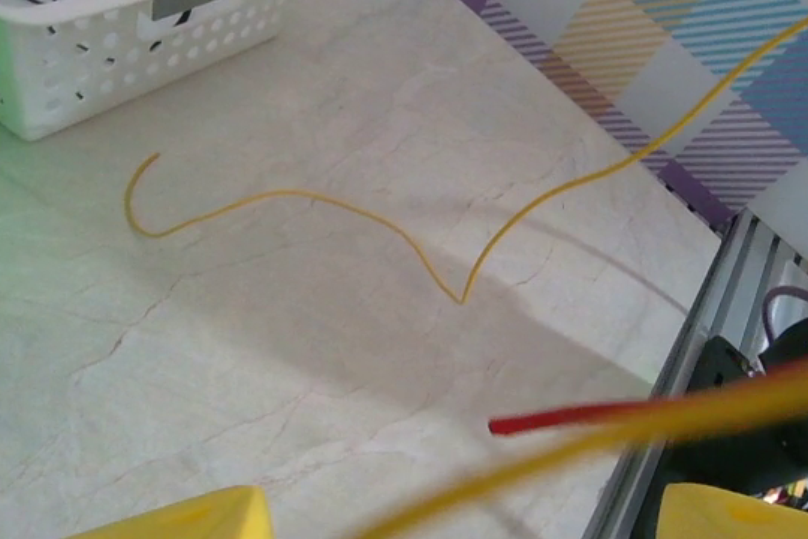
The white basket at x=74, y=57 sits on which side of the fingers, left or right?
For the white basket at x=74, y=57, it's left.
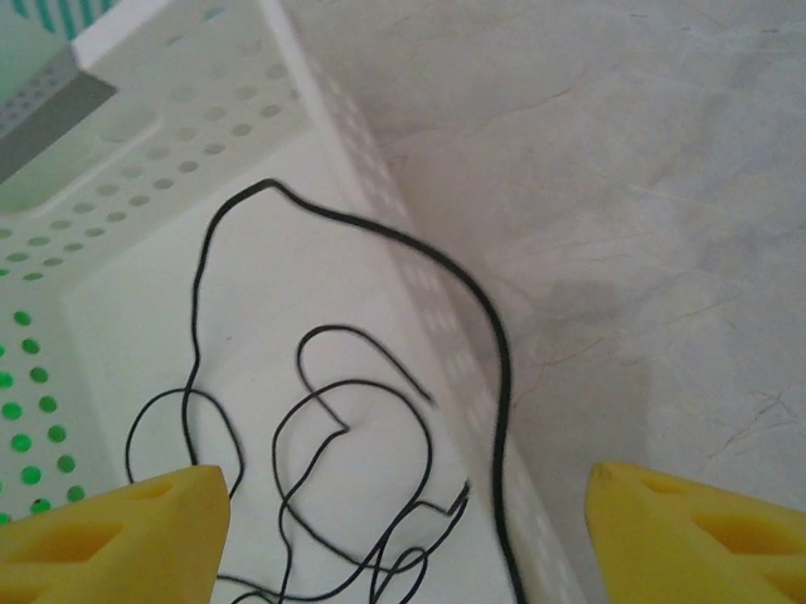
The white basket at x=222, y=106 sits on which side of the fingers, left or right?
For the white basket at x=222, y=106, it's left.
